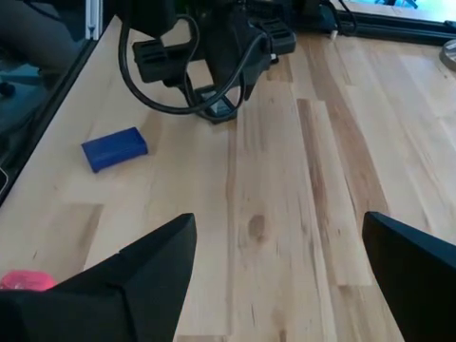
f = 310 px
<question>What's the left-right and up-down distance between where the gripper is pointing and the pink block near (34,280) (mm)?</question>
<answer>left: 172 / down: 96</answer>
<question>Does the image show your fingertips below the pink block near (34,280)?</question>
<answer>no</answer>
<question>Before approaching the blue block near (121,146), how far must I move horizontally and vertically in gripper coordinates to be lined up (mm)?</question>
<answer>left: 163 / down: 39</answer>
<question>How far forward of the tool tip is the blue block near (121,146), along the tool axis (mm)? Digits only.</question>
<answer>233</answer>
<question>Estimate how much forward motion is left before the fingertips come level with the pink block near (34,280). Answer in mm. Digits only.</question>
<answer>82</answer>
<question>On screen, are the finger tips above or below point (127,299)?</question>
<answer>above</answer>
